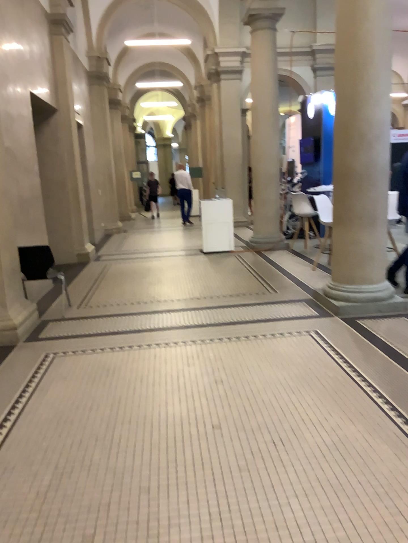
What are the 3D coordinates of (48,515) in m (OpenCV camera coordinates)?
(-0.69, 1.12, 2.02)

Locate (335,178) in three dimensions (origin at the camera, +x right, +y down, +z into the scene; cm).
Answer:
(131, -87, 447)

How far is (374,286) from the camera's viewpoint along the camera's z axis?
14.9 feet

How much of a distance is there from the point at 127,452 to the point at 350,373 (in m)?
1.69

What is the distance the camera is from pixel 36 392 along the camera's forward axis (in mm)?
3223

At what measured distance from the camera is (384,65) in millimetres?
4203

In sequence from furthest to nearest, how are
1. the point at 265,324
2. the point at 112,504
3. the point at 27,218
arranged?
the point at 27,218
the point at 265,324
the point at 112,504

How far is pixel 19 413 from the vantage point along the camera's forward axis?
9.64 feet

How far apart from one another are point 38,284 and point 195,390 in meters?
2.44

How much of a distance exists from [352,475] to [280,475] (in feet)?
1.13

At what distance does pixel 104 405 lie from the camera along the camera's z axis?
2.98 metres

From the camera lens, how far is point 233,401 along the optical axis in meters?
2.96

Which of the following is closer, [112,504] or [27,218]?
[112,504]

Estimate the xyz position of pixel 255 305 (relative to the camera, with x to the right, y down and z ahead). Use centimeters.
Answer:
(56, 43, 490)

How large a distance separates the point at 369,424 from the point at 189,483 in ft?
3.65

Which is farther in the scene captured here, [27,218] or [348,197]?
[27,218]

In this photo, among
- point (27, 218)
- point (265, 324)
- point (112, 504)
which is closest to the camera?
point (112, 504)

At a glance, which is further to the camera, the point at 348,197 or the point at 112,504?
the point at 348,197

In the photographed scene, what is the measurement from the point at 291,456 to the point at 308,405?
0.55 metres

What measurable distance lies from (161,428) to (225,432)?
381mm

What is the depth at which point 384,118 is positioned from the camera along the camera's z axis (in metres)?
4.26

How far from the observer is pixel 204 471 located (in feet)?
7.43

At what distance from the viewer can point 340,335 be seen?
4.01m
